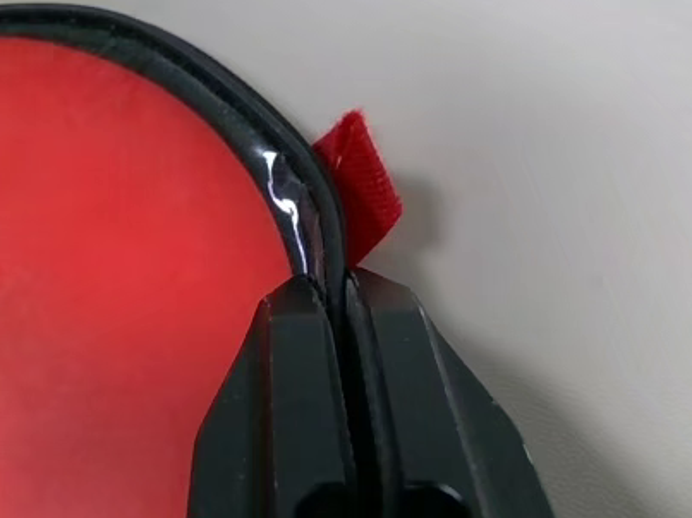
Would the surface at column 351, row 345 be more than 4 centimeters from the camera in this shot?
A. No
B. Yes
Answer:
B
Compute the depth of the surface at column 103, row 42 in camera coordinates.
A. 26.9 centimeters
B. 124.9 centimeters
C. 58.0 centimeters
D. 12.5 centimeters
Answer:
D
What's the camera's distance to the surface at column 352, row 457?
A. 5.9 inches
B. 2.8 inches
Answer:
B
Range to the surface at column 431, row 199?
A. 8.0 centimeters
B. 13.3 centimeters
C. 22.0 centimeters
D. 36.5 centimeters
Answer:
B
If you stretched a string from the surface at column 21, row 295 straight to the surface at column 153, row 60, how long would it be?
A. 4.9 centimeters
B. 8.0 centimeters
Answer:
A
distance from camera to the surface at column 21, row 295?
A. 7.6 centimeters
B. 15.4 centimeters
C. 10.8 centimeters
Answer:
C
